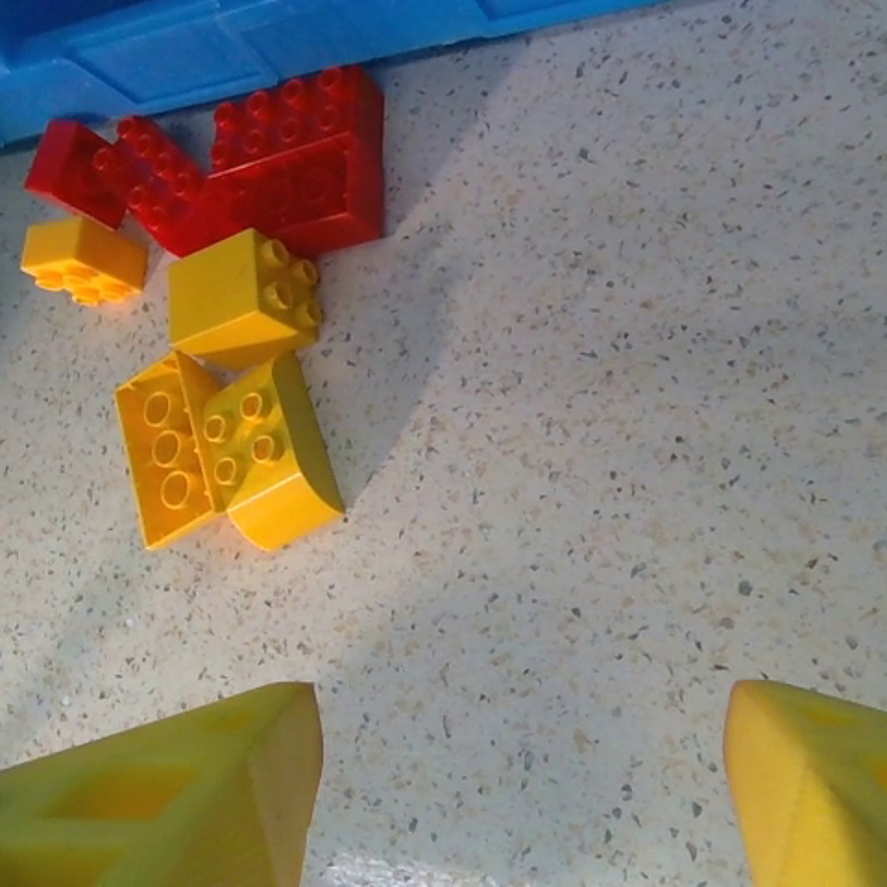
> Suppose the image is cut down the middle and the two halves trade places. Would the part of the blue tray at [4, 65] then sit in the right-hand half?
Yes
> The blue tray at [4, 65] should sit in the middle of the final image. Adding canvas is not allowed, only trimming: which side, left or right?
Right
